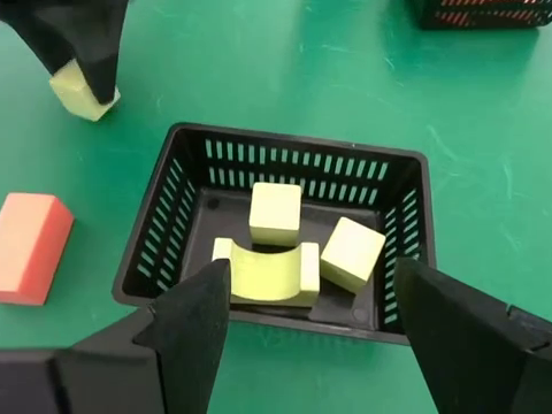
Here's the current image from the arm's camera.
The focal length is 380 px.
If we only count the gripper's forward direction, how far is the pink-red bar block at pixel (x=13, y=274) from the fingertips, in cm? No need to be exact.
8 cm.
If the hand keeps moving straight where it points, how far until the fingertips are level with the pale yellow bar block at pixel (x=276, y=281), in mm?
89 mm.
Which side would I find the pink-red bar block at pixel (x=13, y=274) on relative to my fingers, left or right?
Left.
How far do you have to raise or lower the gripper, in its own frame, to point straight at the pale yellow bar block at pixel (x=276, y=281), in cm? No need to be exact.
6 cm down.
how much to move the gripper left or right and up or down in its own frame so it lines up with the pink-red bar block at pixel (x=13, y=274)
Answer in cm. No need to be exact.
15 cm left; 5 cm down.
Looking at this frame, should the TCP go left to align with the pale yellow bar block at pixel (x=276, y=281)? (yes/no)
Yes.
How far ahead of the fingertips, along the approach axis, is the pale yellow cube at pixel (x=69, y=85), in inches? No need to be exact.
7 in.
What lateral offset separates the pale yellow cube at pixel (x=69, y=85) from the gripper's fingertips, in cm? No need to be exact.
15 cm left.
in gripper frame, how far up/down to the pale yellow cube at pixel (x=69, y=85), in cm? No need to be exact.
5 cm up.
